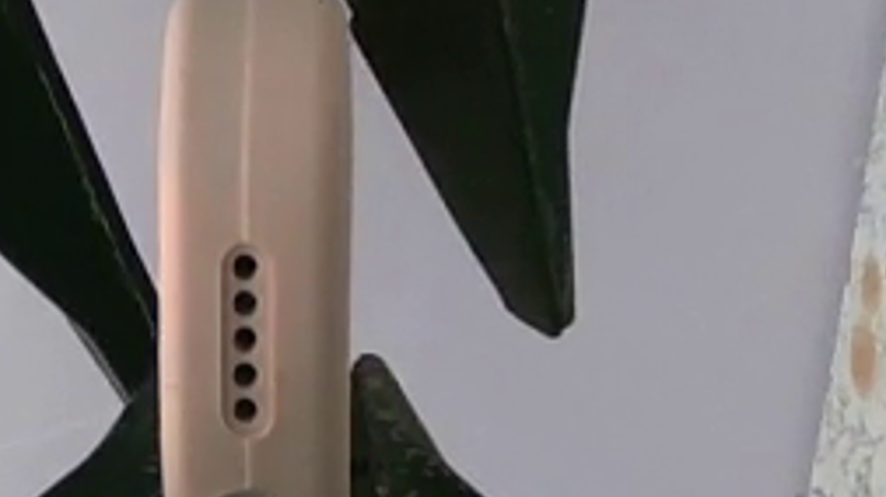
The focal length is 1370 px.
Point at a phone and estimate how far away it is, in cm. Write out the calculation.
Position in the image: (257, 117)
Edges: (166, 495), (348, 494)
Span in pixels = √((348 − 166)² + (495 − 494)²) = 182 px
Real span ≈ 1.1 cm
Depth = focal length × real span / span in pixels = 1370 × 1.1 / 182 = 8.3 cm
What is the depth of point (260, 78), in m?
0.08
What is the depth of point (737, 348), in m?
0.76
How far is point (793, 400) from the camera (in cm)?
77.2
